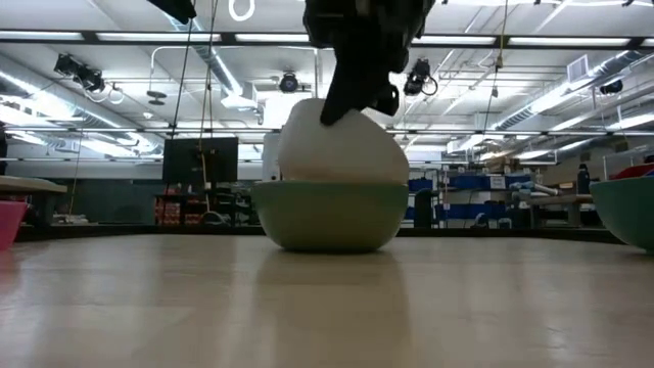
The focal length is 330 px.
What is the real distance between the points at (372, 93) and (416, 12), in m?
0.085
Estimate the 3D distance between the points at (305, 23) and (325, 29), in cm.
2.2
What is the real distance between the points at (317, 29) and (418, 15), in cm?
10.1
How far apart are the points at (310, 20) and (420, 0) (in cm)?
10.7
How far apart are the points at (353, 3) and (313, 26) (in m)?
0.074
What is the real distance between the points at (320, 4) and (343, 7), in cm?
2.3
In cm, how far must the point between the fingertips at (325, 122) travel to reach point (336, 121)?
1.1
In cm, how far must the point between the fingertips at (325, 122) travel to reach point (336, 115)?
1.3
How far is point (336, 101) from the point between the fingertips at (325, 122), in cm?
2.1
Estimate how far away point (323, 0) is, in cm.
31.6
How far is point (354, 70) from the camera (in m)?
0.304
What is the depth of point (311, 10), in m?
0.324
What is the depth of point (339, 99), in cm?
30.1
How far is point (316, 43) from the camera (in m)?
0.365
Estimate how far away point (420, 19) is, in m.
0.321
